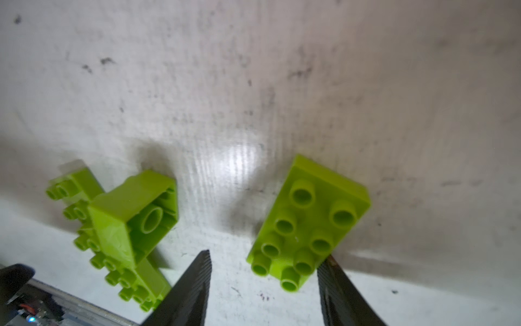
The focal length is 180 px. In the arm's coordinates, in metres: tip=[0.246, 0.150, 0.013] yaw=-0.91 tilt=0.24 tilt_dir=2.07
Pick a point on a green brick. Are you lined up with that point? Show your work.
Green brick: at (307, 225)
Spot straight below the gripper: (266, 263)
Gap right in the picture ≈ 0.018 m
Gap up in the picture ≈ 0.029 m
Picture right, in the arm's axes = (cos(yaw), sin(yaw)) = (cos(-0.91), sin(-0.91)) = (0.614, -0.790)
Picture up, in the arm's axes = (-sin(yaw), cos(yaw)) = (0.790, 0.614)
Move = gap right × picture right + gap up × picture up = 0.018 × (0.614, -0.790) + 0.029 × (0.790, 0.614) = (0.034, 0.004) m
Goal = tip + move = (0.246, 0.150) + (0.034, 0.004) = (0.280, 0.154) m
Distance to move = √(0.034² + 0.004²) = 0.034 m
Lined up (within 0.02 m)? 0.034 ≥ 0.02, so no
